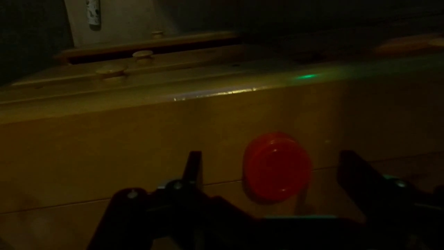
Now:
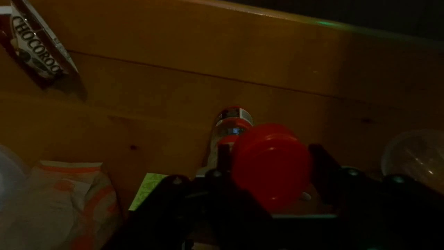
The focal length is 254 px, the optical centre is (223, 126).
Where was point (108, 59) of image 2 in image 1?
[31, 210]
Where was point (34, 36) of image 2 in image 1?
out of view
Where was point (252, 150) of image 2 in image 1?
moved
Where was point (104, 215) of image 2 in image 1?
out of view
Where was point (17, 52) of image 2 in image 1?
out of view
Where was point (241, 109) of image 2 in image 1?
hidden
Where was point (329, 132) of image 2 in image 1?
hidden
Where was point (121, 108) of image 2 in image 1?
out of view
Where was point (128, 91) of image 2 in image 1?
[76, 238]
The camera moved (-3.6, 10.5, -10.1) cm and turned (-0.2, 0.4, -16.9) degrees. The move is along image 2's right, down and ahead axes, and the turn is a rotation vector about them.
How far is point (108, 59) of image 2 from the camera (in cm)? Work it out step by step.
In image 1: (31, 210)
Lens distortion: small
Without the rotation = (31, 210) rotated by (0.2, -0.4, 16.9) degrees = (12, 150)
Parallax in x = 12 - 108 = -96 px
Pixels from centre = 12 - 223 = -211 px
Depth = (focal length * move right - pixels from centre * move ahead) / parallax = (254 * (-3.6) - (-211) * (-10.1)) / (-96) = (-914.4 - 2131.1) / (-96) = -3045.5 / (-96) = 31.7 cm
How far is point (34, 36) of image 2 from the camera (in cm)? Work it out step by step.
In image 1: out of view, so can't triangulate
Depth: about 28.4 cm
